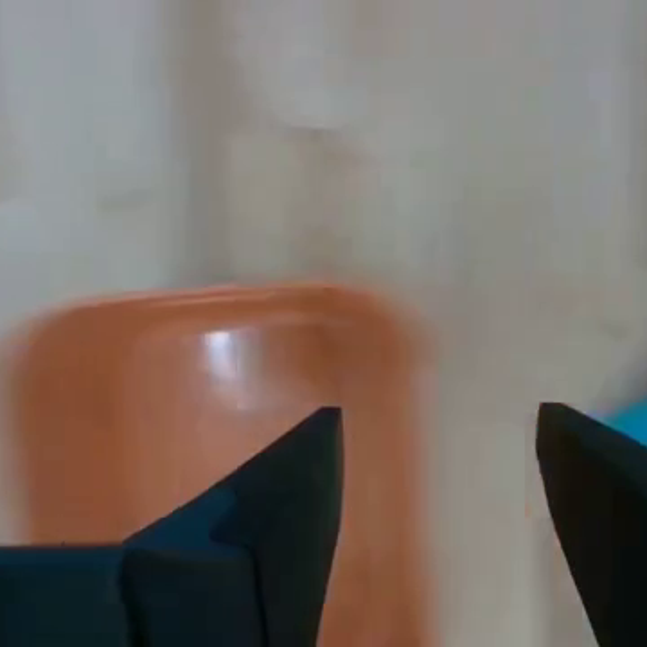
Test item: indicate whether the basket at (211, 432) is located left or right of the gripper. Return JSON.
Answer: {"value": "left"}
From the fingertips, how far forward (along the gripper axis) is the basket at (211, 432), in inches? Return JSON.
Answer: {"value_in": 5.3}
